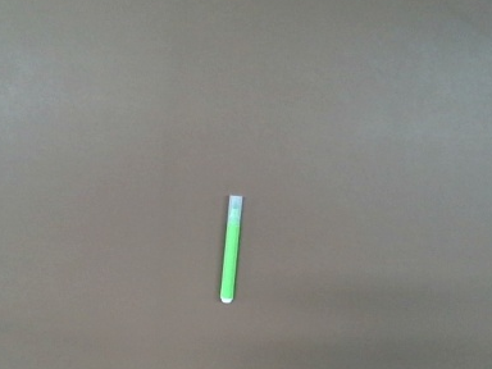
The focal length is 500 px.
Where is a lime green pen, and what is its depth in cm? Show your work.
Position in the image: (236, 201)
Edges: (226, 303), (236, 196)
Apparent size = √((236 − 226)² + (303 − 196)²) = 107 px
Actual size ≈ 13.0 cm
Distance from the camera = focal length × actual size ÷ apparent size = 500 × 13.0 ÷ 107 = 60.7 cm
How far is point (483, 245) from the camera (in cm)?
60.0
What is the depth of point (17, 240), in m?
0.603
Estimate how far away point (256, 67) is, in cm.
56.4
